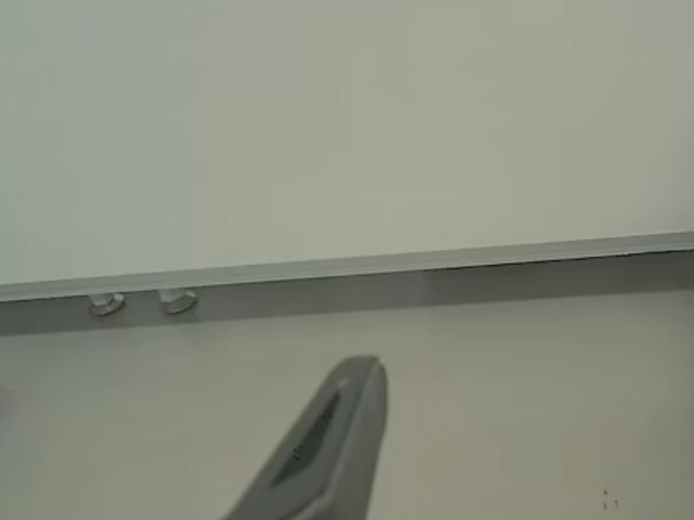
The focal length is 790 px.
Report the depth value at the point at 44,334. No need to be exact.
945 mm.
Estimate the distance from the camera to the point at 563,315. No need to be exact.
745 mm.
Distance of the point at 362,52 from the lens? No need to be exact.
656 mm.
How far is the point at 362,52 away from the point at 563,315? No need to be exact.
307 mm.
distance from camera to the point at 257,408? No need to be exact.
750 mm.
